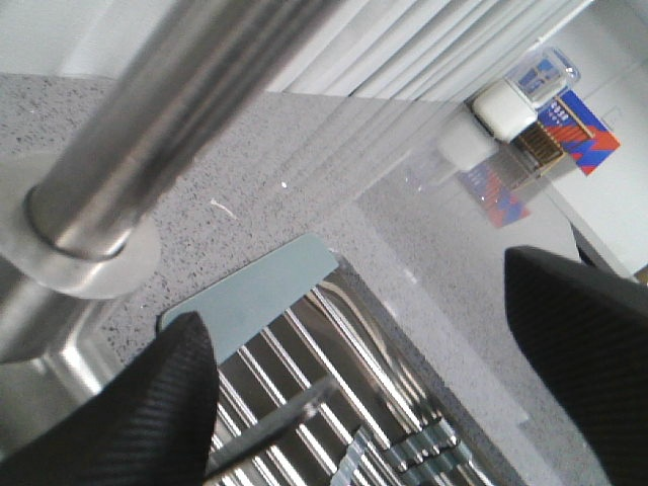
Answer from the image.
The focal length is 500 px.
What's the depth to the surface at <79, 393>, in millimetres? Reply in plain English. The range from the camera to the surface at <79, 393> is 126 mm.
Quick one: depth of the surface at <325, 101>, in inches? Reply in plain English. In camera coordinates, the surface at <325, 101> has a depth of 22.9 in.
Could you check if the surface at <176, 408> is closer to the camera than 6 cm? no
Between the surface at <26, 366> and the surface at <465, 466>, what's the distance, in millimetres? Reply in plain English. The real-world distance between the surface at <26, 366> and the surface at <465, 466> is approximately 360 mm.
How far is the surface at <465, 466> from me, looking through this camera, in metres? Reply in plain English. In this image, the depth of the surface at <465, 466> is roughly 0.386 m.
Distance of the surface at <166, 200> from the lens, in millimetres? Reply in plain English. The distance between the lens and the surface at <166, 200> is 287 mm.
